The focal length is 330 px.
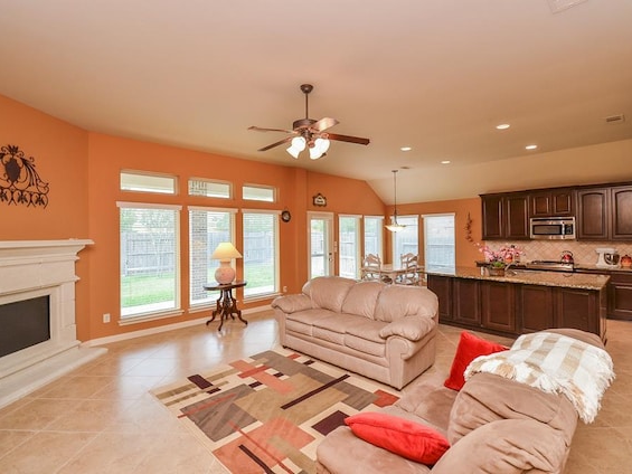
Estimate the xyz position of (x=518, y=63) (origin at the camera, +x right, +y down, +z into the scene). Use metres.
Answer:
(1.74, -1.50, 2.77)

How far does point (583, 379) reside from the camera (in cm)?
137

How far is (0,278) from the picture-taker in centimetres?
336

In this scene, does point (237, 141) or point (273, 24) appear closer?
point (273, 24)

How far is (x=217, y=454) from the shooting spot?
2.30 m

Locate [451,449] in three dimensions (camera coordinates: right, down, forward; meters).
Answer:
(0.46, 0.73, 1.11)

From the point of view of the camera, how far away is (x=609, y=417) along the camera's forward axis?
8.74 ft

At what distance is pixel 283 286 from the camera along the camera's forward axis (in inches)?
265

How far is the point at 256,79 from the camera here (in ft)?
10.0

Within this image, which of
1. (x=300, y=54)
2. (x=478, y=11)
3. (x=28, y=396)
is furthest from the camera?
(x=28, y=396)

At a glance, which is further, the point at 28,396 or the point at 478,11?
the point at 28,396

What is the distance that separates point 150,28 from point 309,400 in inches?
128

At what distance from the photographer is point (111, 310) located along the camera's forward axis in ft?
15.6

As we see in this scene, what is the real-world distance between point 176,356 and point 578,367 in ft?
13.5

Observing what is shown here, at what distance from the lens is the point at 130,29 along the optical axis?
232 cm

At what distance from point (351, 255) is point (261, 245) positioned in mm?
2928

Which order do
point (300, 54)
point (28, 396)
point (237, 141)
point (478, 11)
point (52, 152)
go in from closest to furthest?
1. point (478, 11)
2. point (300, 54)
3. point (28, 396)
4. point (52, 152)
5. point (237, 141)

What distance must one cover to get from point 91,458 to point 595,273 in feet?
24.0

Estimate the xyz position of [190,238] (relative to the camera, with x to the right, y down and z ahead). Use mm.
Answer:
(-2117, 27, 5531)

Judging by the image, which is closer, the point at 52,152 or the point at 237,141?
the point at 52,152

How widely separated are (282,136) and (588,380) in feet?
14.3

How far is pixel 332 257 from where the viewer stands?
7.91 m

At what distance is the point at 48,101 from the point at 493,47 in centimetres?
441
